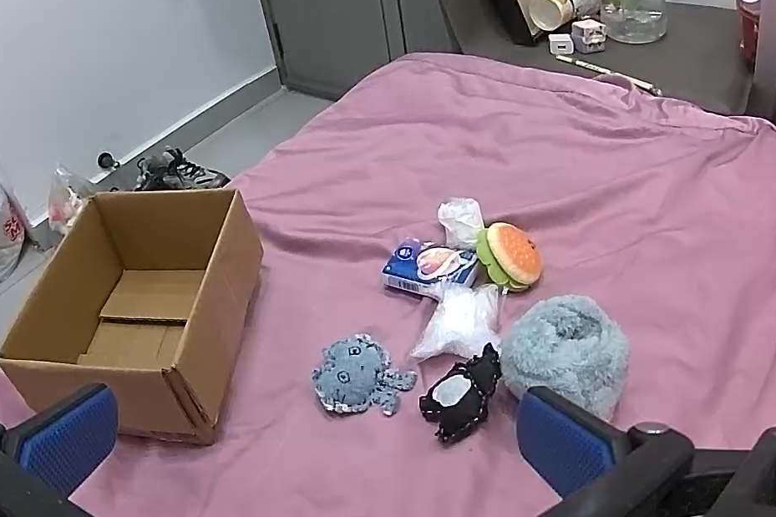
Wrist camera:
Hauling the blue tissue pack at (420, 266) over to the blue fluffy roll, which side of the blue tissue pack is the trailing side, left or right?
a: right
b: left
b
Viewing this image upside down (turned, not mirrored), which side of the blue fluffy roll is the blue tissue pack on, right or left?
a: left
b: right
b
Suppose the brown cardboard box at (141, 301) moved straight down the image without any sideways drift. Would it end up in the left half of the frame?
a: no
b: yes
b
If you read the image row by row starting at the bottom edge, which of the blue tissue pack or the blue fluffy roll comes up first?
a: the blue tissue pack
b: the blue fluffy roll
b
